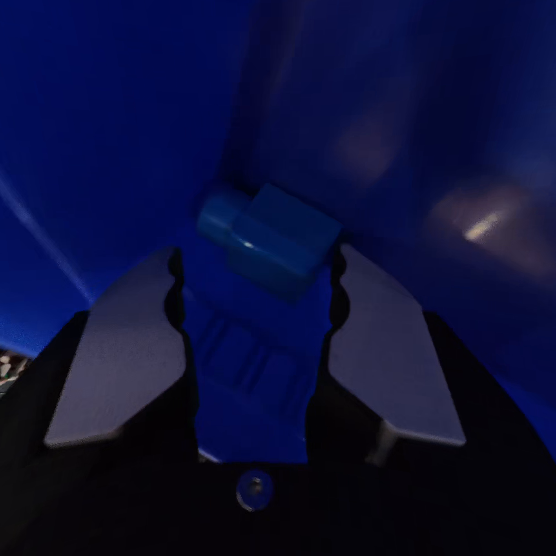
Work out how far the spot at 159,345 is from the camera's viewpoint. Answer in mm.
77 millimetres

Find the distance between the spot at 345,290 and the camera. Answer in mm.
99 millimetres

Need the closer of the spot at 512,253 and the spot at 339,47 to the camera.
the spot at 339,47

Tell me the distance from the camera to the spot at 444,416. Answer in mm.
66 millimetres

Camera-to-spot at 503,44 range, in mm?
69 millimetres

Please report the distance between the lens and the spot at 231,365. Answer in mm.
139 millimetres

